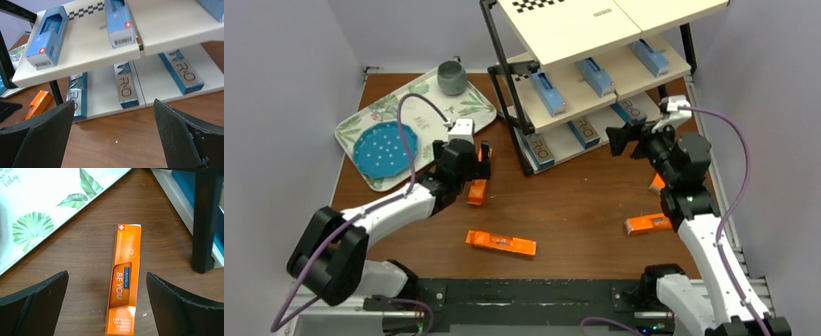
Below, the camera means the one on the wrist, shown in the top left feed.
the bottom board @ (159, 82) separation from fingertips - 29 cm.
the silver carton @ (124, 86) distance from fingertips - 23 cm.
